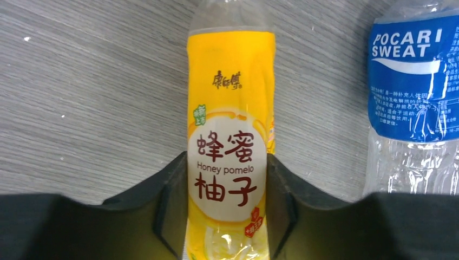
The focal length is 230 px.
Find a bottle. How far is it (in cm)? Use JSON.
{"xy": [231, 39], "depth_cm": 10.3}
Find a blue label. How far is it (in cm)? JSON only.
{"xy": [413, 55], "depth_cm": 12.4}
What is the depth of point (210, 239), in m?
0.112
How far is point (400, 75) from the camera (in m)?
0.131
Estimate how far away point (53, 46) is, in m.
0.131
